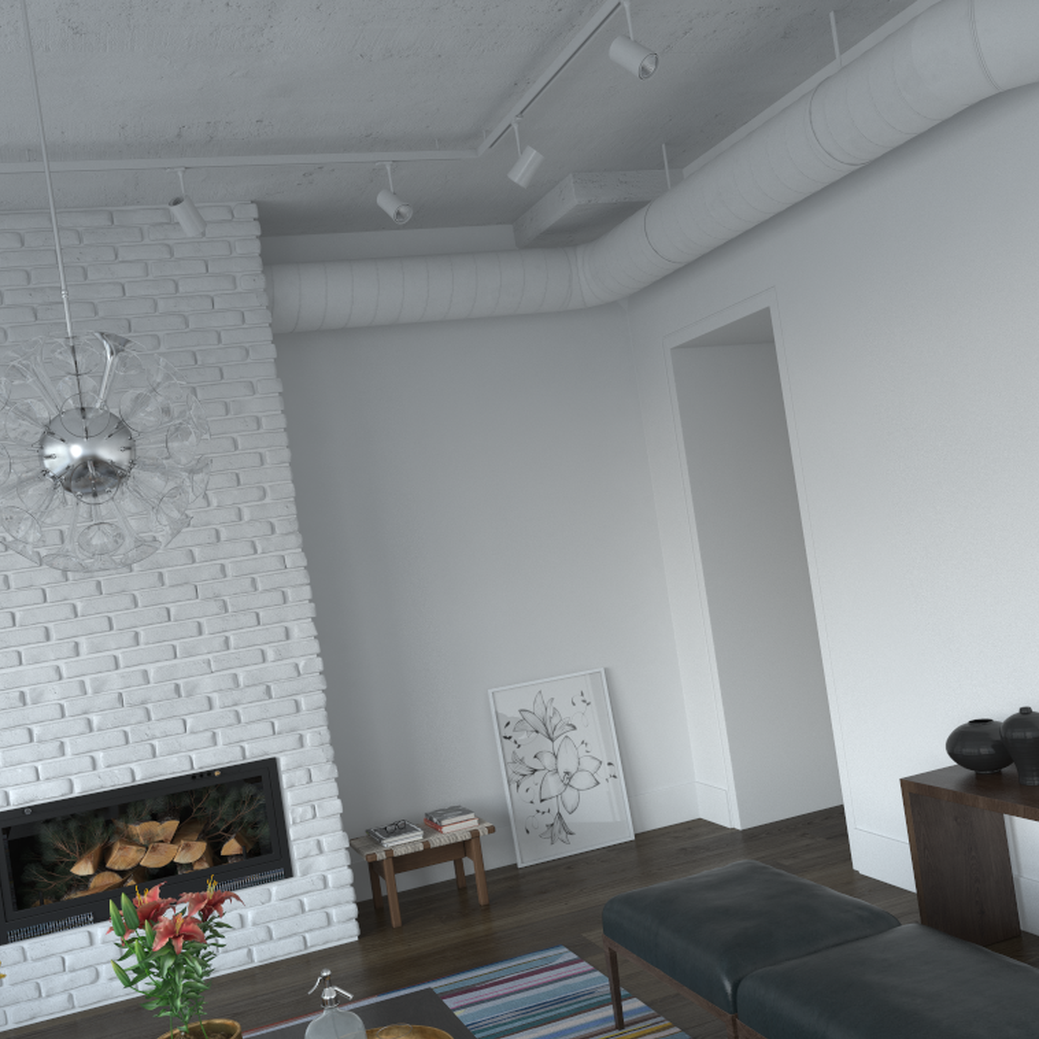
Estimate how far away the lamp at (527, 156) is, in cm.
449.2
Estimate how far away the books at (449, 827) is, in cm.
565.1
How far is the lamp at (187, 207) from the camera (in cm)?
448.0
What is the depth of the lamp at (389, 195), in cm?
474.9
